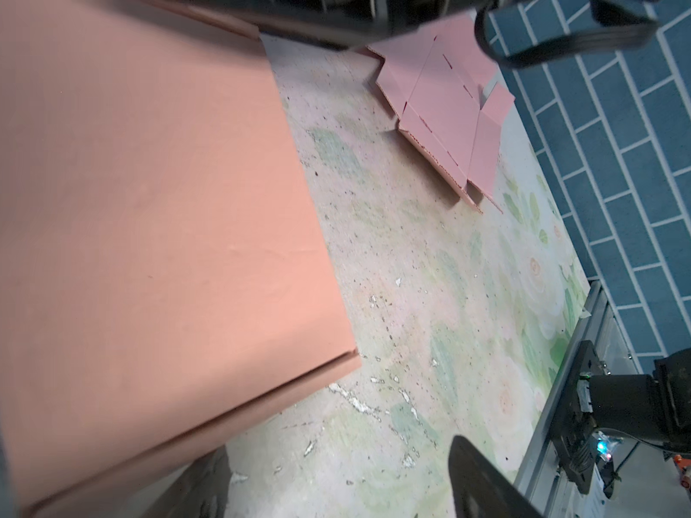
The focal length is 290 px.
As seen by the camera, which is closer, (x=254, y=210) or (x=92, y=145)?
(x=92, y=145)

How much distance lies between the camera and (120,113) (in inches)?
3.76

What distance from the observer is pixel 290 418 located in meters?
0.138

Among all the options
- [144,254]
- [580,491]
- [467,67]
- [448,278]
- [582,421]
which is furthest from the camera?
[467,67]

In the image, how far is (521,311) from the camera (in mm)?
335

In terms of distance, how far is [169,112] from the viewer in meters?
0.104

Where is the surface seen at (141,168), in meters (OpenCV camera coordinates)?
(-0.067, -0.027, 0.095)

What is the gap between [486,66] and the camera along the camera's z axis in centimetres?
46.3

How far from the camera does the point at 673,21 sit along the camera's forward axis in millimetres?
459

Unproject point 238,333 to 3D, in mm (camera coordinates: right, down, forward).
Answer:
(-37, 24, 98)

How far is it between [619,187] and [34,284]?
0.732m

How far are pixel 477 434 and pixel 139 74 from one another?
0.285 meters

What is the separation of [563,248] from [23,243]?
24.49 inches

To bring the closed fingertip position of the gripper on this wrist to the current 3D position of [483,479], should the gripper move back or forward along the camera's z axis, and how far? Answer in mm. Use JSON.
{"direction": "back", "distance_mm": 20}

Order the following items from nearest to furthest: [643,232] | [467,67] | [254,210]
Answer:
[254,210] < [467,67] < [643,232]

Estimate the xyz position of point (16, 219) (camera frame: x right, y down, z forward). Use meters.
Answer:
(-0.085, -0.010, 0.073)

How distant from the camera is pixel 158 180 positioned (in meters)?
0.097

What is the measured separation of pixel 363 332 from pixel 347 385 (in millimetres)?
33

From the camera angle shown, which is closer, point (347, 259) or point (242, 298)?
point (242, 298)

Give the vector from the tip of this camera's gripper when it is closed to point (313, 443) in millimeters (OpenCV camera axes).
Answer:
(-13, 30, 52)

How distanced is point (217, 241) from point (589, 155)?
0.676 meters

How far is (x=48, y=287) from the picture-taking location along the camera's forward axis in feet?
0.236

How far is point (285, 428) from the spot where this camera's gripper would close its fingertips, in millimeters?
56

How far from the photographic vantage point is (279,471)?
0.128m

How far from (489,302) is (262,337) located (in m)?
0.260

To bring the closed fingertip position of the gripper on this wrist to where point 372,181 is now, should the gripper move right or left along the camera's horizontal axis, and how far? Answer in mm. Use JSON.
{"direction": "right", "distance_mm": 24}

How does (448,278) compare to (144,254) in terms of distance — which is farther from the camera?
(448,278)
